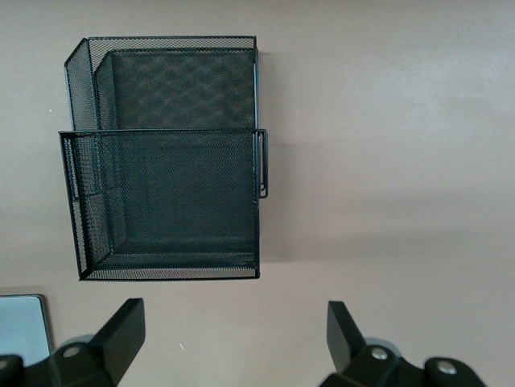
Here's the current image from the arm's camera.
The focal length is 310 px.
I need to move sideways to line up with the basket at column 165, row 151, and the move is 14.7 cm left.
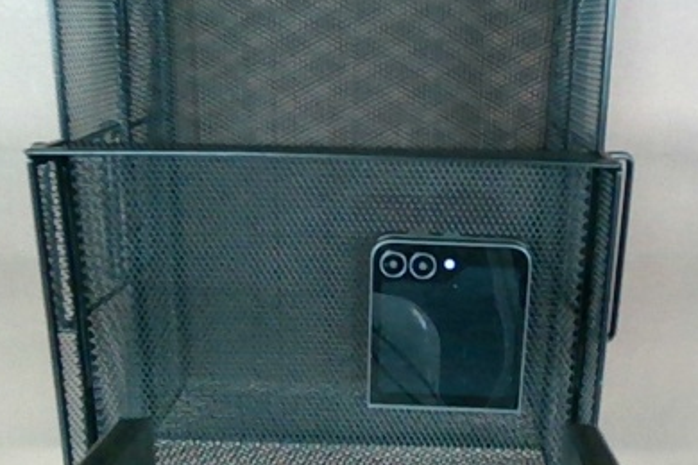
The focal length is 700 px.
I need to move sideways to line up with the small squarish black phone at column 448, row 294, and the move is 2.9 cm right.
